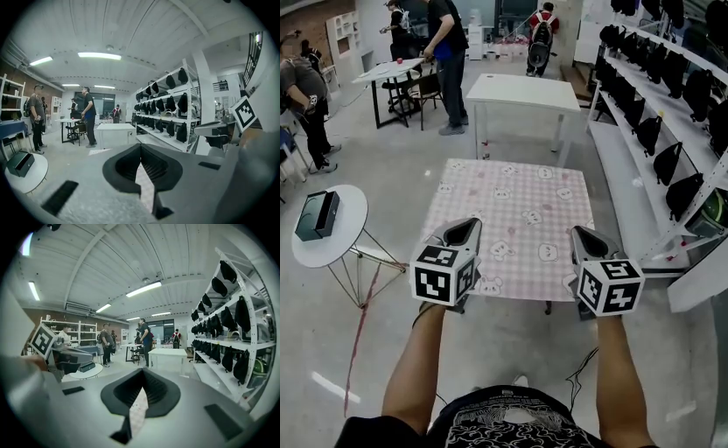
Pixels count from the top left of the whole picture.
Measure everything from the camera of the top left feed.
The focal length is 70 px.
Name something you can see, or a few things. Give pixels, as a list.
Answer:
- tablecloth (146, 186)

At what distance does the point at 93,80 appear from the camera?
3111mm

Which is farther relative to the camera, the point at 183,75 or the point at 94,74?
the point at 94,74

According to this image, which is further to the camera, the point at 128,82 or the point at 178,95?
the point at 128,82

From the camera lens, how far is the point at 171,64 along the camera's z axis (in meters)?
1.92

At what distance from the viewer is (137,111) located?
2.40 metres

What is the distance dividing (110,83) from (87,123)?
309.8 cm

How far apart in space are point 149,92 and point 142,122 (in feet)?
2.94

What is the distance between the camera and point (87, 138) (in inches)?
81.78

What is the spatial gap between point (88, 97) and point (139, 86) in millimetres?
3481

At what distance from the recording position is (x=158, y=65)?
81.84 inches

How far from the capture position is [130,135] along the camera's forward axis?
2874 mm

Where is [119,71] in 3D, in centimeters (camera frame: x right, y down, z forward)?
(-87.0, -177.9, 258.1)

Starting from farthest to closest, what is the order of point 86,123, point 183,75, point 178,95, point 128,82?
point 128,82, point 86,123, point 178,95, point 183,75

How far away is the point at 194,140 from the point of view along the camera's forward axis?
0.88 meters

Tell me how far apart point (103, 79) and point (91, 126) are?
2.73 metres

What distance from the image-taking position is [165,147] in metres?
1.60

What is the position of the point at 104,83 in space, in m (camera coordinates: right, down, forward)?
(-2.241, -1.790, 3.738)
